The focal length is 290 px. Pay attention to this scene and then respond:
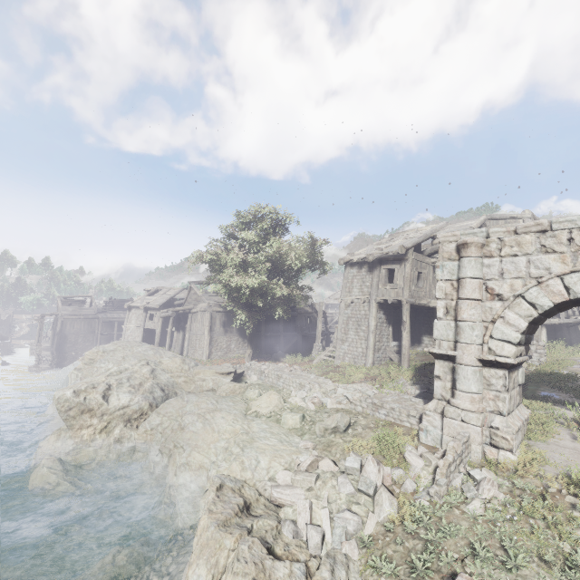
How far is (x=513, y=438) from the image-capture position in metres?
7.41

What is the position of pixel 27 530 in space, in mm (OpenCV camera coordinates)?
(-8079, 7409, 8930)

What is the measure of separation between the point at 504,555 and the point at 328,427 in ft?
16.9

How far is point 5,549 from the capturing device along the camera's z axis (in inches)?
320

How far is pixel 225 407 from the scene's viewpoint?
1236cm

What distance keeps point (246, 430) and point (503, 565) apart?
7.22 m

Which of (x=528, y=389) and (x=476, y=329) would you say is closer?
(x=476, y=329)

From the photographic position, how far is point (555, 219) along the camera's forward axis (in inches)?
296

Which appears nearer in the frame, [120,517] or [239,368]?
[120,517]

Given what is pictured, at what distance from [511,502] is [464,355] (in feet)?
11.2

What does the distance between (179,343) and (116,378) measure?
795 inches

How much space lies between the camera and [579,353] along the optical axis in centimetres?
1761

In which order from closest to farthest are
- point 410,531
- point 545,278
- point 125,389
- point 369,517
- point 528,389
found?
point 410,531
point 369,517
point 545,278
point 528,389
point 125,389

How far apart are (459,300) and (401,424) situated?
15.5 feet

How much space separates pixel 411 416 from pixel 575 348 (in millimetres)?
22808

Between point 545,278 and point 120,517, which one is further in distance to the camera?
point 120,517

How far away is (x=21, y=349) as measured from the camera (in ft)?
178

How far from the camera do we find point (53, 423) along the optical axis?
45.2ft

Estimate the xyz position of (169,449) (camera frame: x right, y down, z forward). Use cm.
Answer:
(-433, 569, 1037)

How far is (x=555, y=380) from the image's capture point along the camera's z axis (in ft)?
39.5

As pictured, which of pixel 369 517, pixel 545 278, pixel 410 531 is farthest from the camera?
pixel 545 278

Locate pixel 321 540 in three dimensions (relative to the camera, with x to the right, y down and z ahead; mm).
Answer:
(657, 5262, 6090)

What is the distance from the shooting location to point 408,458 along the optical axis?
7.89 meters
